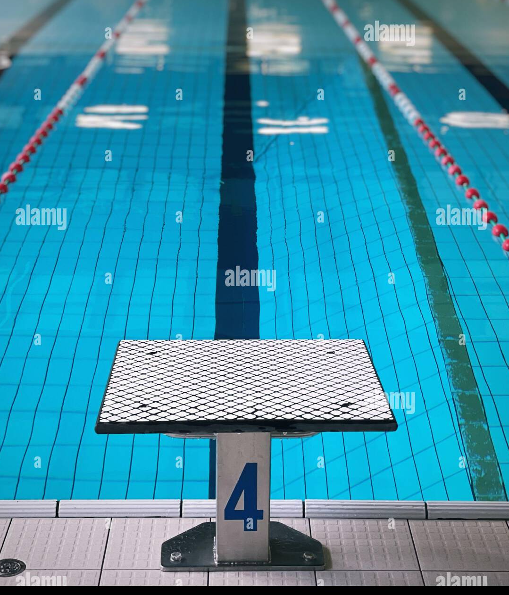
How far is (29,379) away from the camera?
354 centimetres

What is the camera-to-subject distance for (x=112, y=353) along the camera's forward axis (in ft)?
12.3

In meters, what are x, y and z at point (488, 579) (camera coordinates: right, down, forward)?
(0.63, 0.77, 2.42)

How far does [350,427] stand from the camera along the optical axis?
2.12 m

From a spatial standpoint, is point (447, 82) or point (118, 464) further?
point (447, 82)

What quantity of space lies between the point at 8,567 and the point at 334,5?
932 cm

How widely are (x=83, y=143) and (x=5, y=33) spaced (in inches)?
151

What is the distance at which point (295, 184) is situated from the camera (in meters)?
5.25

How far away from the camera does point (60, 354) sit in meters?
3.69

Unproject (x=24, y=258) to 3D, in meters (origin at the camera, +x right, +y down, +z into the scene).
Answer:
(-1.14, -0.19, 4.43)

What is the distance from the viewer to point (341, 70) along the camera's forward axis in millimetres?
7561

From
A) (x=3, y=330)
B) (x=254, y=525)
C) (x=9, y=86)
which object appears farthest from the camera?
(x=9, y=86)

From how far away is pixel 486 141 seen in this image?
5988mm

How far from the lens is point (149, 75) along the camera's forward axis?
747cm

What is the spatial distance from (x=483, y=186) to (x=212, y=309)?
6.75 ft

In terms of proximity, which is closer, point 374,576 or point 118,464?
point 374,576

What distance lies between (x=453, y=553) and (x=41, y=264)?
261 centimetres

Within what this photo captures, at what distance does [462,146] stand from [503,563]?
151 inches

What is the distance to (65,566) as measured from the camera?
2417 millimetres

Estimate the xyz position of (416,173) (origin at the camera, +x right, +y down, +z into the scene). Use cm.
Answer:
(97, -74, 535)

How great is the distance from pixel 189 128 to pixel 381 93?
1.69 meters

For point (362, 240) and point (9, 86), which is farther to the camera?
point (9, 86)

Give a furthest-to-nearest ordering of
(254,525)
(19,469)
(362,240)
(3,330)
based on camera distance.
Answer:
1. (362,240)
2. (3,330)
3. (19,469)
4. (254,525)
